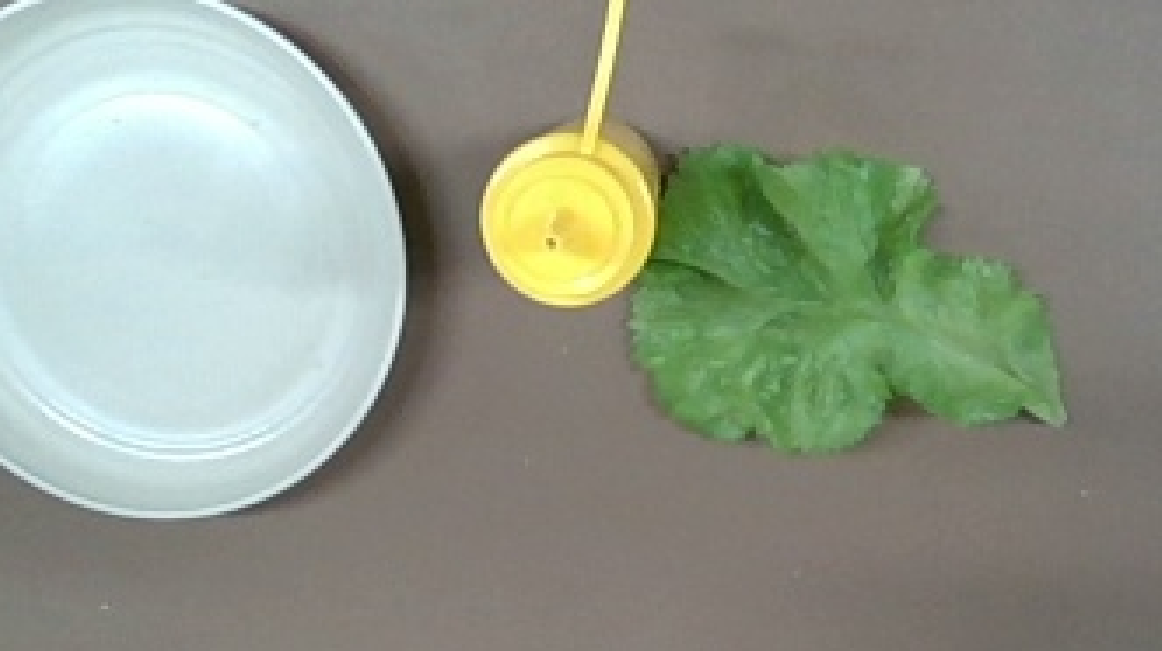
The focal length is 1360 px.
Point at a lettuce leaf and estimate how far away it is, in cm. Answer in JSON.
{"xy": [841, 299], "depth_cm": 50.1}
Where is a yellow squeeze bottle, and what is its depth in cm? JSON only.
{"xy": [568, 211], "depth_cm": 35.6}
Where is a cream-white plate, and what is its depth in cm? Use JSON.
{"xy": [141, 246], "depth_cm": 51.4}
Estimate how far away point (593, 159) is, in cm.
36.0
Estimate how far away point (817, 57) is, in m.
0.49
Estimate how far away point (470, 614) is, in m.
0.55
